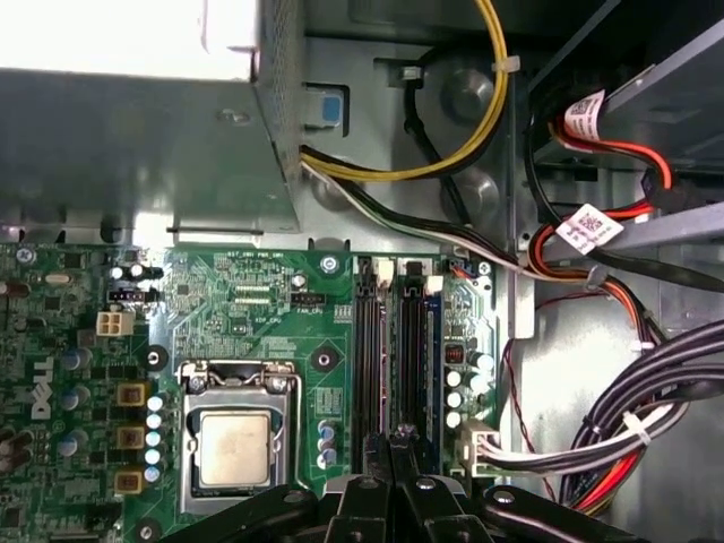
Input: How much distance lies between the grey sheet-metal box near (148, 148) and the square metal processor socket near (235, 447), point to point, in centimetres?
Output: I get 13.9 centimetres.
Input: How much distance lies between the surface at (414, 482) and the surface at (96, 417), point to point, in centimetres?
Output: I get 15.4 centimetres.
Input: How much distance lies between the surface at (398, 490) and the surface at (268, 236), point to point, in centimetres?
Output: I get 13.5 centimetres.
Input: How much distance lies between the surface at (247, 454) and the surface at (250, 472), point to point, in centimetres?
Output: I get 0.8 centimetres.
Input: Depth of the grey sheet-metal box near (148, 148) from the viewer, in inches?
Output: 3.8 inches.
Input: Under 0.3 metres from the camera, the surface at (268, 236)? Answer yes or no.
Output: Yes
